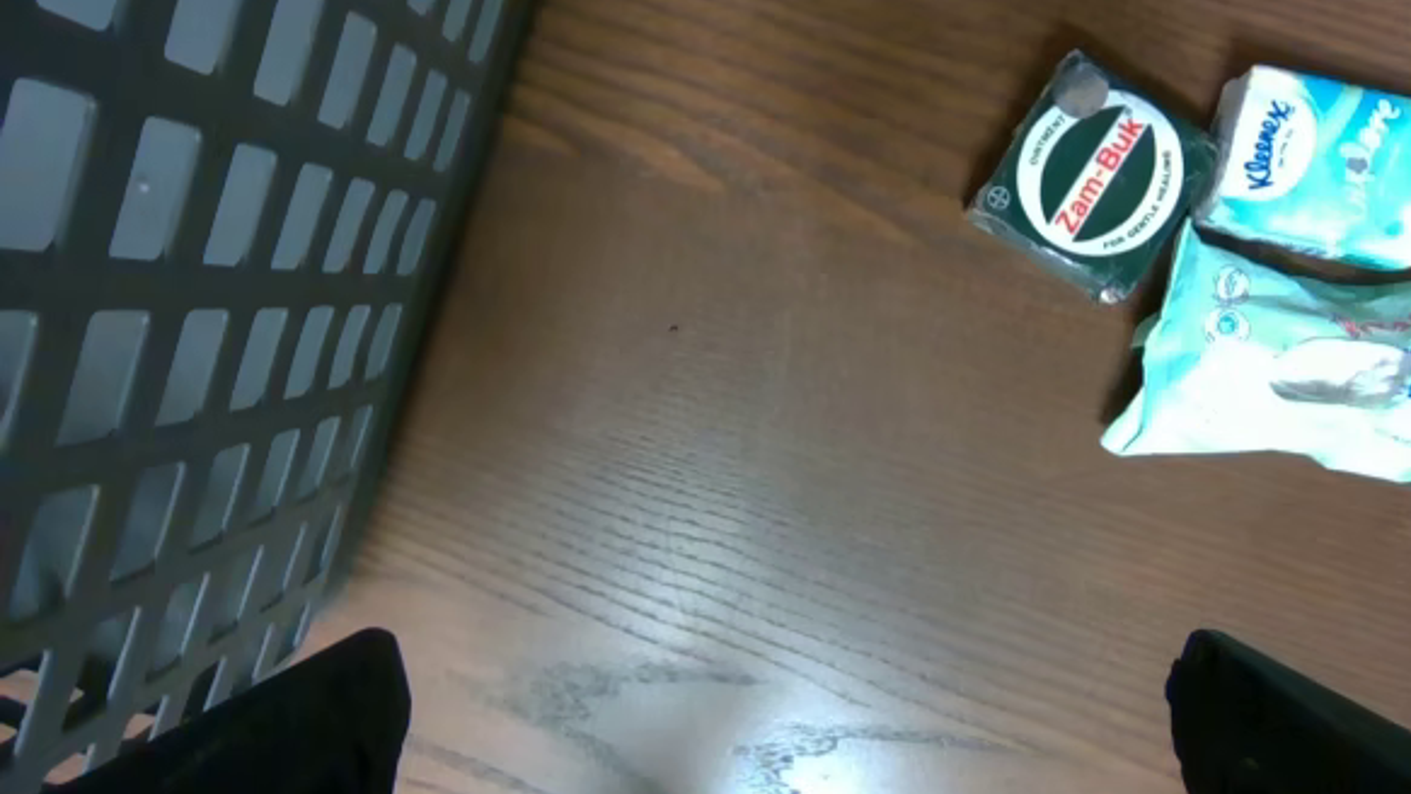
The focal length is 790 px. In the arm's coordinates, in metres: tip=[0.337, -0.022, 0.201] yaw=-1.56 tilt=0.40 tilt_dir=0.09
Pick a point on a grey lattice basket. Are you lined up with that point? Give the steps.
Grey lattice basket: pixel (250, 100)
Where the gripper would land: (797, 455)
Error right in the picture: about -0.106 m
Error up in the picture: about 0.089 m
Picture right, in the arm's axes = (cos(yaw), sin(yaw)) = (cos(-1.56), sin(-1.56)) = (0.011, -1.000)
Picture up, in the arm's axes = (-sin(yaw), cos(yaw)) = (1.000, 0.011)
Move = error right * picture right + error up * picture up = -0.106 * (0.011, -1.000) + 0.089 * (1.000, 0.011) = (0.088, 0.107) m
Goal = tip + move = (0.337, -0.022) + (0.088, 0.107) = (0.425, 0.085) m
Length of the move = sqrt(0.088^2 + 0.107^2) = 0.139 m
Lined up (within 0.02 m)? 0.139 >= 0.02, so no
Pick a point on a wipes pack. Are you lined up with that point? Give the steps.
Wipes pack: pixel (1310, 366)
Where the gripper would land: (797, 455)
Error right in the picture: about 0.170 m
Error up in the picture: about 0.036 m
Picture right, in the arm's axes = (cos(yaw), sin(yaw)) = (cos(-1.56), sin(-1.56)) = (0.011, -1.000)
Picture up, in the arm's axes = (-sin(yaw), cos(yaw)) = (1.000, 0.011)
Move = error right * picture right + error up * picture up = 0.170 * (0.011, -1.000) + 0.036 * (1.000, 0.011) = (0.038, -0.170) m
Goal = tip + move = (0.337, -0.022) + (0.038, -0.170) = (0.375, -0.192) m
Length of the move = sqrt(0.038^2 + (-0.170)^2) = 0.174 m
Lined up (within 0.02 m)? 0.174 >= 0.02, so no
